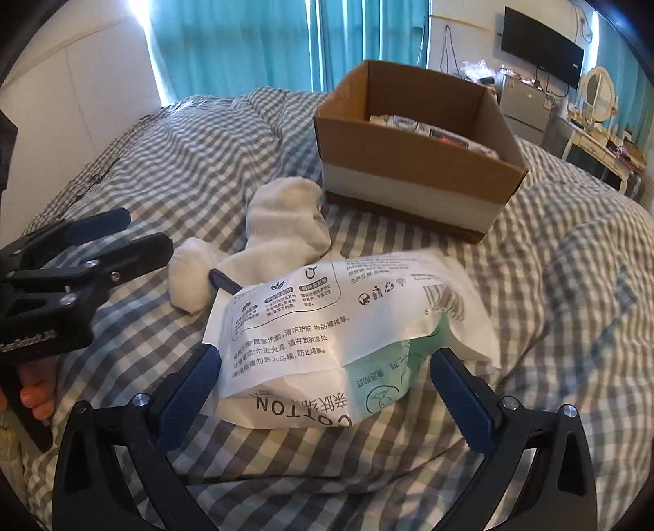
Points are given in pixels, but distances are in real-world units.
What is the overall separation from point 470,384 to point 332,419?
5.4 cm

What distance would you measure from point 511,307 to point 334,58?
2.314m

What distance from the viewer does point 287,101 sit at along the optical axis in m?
0.443

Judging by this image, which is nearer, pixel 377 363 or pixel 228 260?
pixel 377 363

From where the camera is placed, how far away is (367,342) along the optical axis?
0.094 metres

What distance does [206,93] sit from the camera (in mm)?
896

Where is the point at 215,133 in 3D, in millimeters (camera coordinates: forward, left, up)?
(312, 170, 213)

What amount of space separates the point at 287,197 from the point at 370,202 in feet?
0.284

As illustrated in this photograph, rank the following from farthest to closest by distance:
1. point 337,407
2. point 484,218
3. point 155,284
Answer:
point 484,218 > point 155,284 > point 337,407

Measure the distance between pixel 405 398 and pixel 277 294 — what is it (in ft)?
0.352

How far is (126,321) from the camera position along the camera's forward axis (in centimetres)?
13.8

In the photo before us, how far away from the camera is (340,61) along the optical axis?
155.9 centimetres

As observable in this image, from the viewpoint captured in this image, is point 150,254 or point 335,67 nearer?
point 150,254

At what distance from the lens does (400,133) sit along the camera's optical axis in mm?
162

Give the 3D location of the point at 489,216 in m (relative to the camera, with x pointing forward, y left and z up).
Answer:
(0.193, -0.149, 0.053)

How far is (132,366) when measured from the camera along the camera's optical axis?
0.119 m

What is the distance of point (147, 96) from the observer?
54.9cm

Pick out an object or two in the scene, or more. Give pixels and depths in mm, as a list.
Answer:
- cardboard box (413, 163): 181 mm
